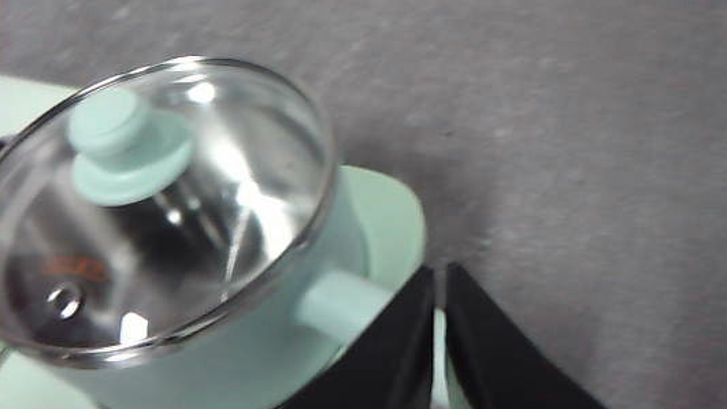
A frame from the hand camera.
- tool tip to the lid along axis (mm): 151
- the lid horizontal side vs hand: left
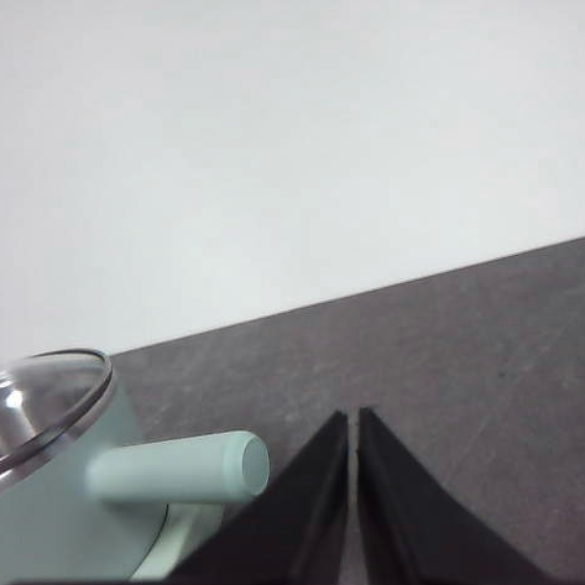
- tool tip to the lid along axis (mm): 173
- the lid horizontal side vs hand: left
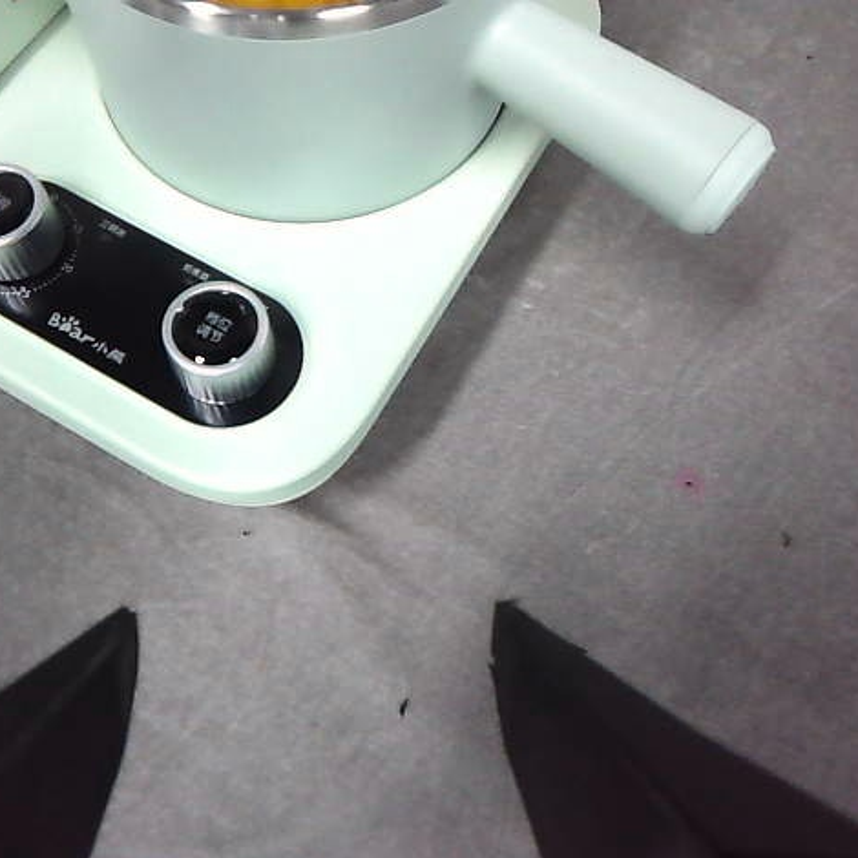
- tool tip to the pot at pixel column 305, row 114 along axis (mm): 150
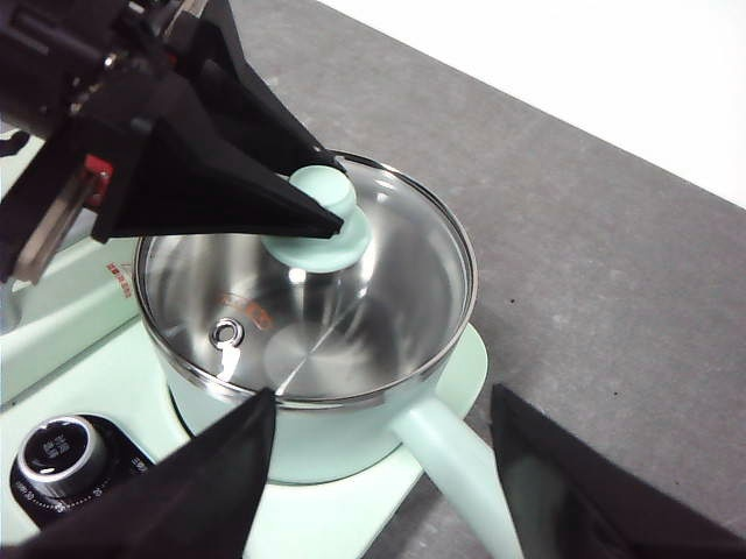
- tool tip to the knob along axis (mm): 92
